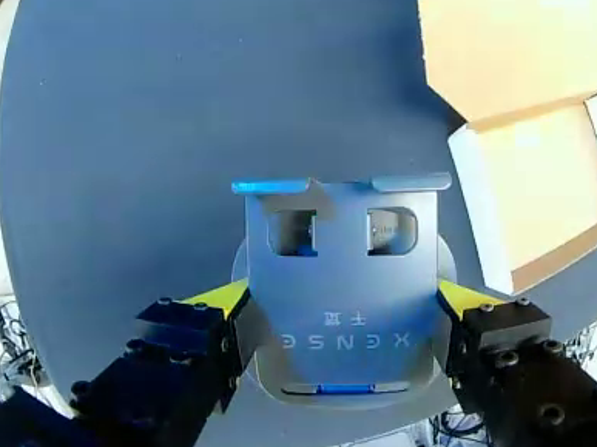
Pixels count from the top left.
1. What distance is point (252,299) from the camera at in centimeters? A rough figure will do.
10
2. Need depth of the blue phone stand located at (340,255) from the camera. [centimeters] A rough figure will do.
10
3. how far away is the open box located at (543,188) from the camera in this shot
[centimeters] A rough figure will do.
25
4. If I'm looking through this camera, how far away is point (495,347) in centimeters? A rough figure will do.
6
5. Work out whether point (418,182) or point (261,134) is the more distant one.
point (261,134)
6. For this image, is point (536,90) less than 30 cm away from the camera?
yes
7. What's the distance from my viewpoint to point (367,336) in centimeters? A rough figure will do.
10
